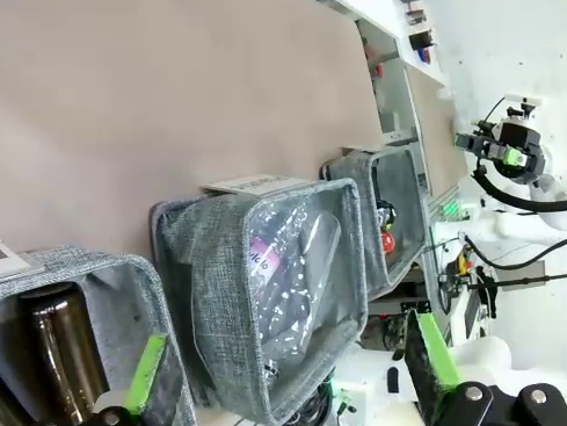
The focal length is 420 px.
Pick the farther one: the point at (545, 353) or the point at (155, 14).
the point at (545, 353)
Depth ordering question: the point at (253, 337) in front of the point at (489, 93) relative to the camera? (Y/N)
Y
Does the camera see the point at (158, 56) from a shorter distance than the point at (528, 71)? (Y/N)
Y
